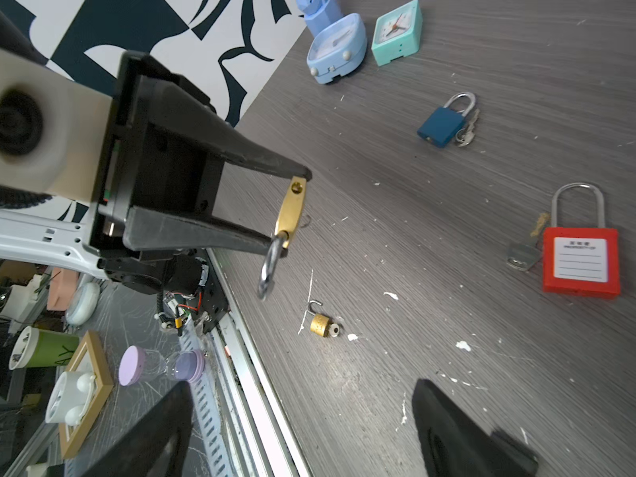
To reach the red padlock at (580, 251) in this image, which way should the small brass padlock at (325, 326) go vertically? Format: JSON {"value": "up"}
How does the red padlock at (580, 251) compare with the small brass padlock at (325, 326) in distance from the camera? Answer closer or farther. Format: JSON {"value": "closer"}
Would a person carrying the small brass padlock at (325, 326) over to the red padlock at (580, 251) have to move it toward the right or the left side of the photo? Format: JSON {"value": "right"}
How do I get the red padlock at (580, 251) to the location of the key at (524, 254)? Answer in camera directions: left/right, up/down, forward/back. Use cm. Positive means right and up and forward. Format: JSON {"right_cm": -1.5, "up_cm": -0.4, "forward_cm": 3.2}
